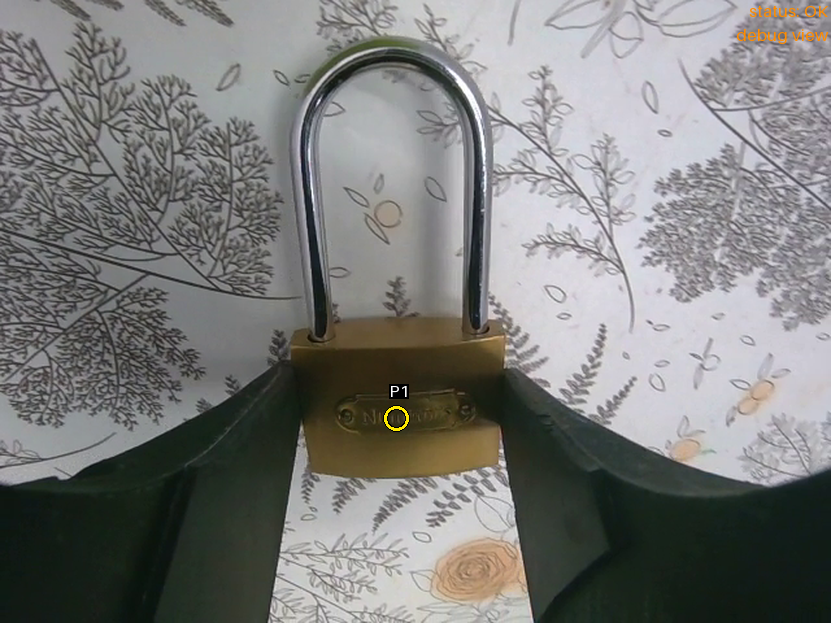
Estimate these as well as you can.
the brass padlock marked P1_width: 47 mm.
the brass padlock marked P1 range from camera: 139 mm.
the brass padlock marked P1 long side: 113 mm.
